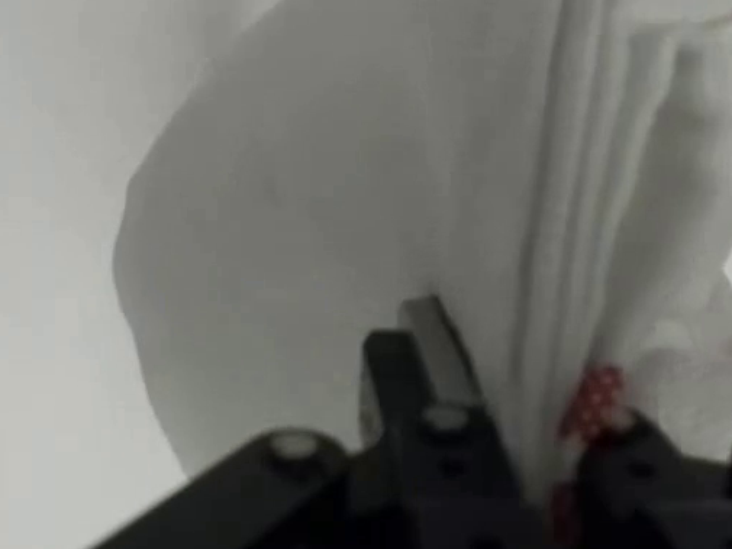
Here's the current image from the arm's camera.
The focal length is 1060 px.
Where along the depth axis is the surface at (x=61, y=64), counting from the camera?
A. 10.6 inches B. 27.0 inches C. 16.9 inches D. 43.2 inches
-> C. 16.9 inches
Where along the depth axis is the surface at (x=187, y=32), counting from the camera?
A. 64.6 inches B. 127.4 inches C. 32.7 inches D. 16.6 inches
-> D. 16.6 inches
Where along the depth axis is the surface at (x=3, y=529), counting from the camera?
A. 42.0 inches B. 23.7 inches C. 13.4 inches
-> B. 23.7 inches
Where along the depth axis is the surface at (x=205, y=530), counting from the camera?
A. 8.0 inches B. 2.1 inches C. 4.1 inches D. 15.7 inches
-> C. 4.1 inches
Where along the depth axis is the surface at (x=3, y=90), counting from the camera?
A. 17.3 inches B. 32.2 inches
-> A. 17.3 inches
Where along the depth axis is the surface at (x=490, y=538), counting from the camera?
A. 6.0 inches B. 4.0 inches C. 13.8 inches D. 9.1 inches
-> B. 4.0 inches
